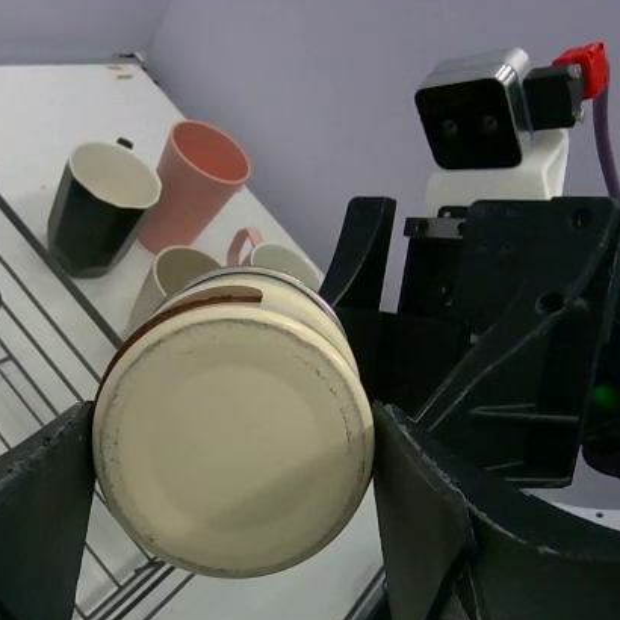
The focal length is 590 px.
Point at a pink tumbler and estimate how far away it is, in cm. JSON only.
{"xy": [198, 180], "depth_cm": 56.0}
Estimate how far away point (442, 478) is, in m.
0.098
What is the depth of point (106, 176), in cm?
53.4
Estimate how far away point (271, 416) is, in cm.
13.1
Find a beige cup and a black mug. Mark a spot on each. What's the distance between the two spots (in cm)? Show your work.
Beige cup: at (177, 265), depth ≈ 52.0 cm
Black mug: at (108, 188), depth ≈ 53.6 cm
Offset in the image plane ≈ 9.8 cm
Depth offset = 53.6 - 52.0 = 1.6 cm
Straight-line distance = sqrt(offset in the image plane^2 + depth offset^2) = sqrt(9.8^2 + 1.6^2) = 9.9 cm
